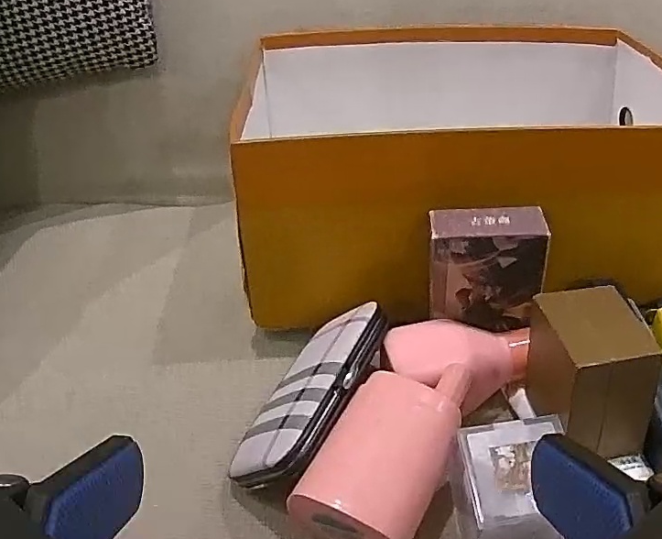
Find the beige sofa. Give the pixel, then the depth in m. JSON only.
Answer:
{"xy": [78, 312], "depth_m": 0.424}

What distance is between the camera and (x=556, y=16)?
0.49m

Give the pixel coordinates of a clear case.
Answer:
(508,486)

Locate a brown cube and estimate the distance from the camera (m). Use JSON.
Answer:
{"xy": [600, 371], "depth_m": 0.263}

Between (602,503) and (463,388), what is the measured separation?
0.19 m

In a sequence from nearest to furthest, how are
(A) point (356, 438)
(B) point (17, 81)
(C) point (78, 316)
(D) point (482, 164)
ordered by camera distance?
(A) point (356, 438) < (D) point (482, 164) < (C) point (78, 316) < (B) point (17, 81)

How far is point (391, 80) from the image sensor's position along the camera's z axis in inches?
19.47

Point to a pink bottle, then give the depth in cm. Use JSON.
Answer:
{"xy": [375, 477], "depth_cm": 25.6}

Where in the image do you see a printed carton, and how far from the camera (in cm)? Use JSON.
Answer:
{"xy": [487, 261], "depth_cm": 31.4}

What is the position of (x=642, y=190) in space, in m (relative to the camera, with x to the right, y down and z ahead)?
(0.161, -0.041, 0.324)

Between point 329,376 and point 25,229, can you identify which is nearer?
point 329,376

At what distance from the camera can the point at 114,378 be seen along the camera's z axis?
0.37 meters

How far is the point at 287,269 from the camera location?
358 millimetres

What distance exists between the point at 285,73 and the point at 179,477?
0.31 m

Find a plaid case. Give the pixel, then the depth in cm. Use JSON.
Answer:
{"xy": [307, 394], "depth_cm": 29.3}

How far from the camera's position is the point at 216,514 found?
0.968 feet

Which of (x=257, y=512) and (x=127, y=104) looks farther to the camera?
(x=127, y=104)

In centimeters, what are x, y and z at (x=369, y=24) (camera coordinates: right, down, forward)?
(2.9, -18.9, 49.9)

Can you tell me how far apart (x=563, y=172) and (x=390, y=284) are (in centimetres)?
10.8

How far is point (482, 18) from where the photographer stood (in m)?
0.49

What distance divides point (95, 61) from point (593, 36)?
387 millimetres

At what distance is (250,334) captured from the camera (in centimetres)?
39.3

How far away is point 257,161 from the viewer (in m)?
0.32
